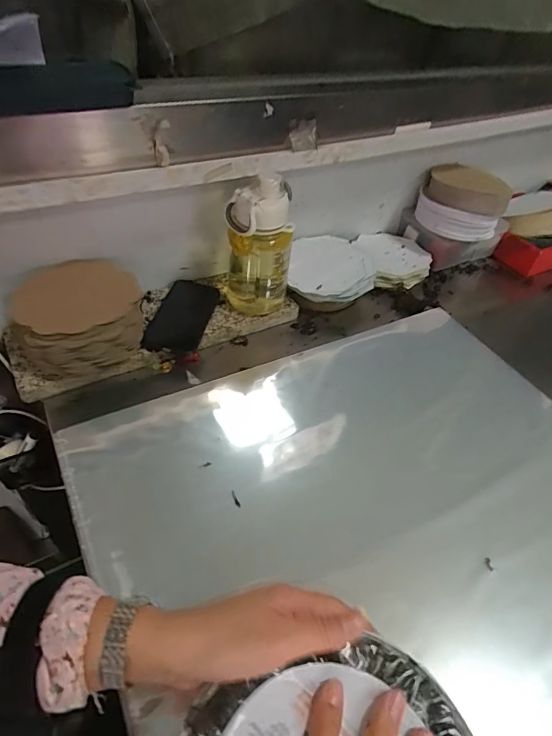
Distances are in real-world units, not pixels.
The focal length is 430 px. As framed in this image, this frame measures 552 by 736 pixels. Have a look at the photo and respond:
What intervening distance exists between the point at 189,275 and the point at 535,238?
2.337 feet

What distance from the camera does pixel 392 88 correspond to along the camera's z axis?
0.64 meters

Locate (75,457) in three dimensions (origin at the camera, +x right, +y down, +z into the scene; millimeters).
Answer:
(-252, 112, 544)

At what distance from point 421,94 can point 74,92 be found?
0.49 meters

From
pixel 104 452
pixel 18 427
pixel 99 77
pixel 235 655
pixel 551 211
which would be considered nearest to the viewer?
pixel 235 655

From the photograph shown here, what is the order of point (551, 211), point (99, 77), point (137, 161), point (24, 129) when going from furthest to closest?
point (551, 211), point (137, 161), point (99, 77), point (24, 129)

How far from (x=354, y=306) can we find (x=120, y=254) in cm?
39.1

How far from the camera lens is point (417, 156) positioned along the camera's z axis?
30.54 inches

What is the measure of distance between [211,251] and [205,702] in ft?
1.91

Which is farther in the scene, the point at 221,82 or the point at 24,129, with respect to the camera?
the point at 221,82

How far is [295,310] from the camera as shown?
69.6 centimetres

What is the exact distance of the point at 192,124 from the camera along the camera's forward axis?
513 mm

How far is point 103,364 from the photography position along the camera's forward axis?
531 millimetres

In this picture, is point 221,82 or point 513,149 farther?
point 513,149

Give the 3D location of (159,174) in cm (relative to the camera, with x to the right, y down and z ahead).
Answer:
(-13.7, -22.8, 50.9)

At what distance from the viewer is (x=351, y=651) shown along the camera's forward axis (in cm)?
31.0

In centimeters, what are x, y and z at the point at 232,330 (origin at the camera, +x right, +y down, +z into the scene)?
(-6.5, -5.6, 65.1)

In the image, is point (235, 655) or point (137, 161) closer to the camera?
point (235, 655)

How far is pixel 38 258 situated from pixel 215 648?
0.50m

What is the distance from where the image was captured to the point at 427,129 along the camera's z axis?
0.71 metres

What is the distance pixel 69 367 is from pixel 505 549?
1.754 ft

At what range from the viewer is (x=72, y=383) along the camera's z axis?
55.7 centimetres

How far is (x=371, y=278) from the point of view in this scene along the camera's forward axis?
71.8 centimetres
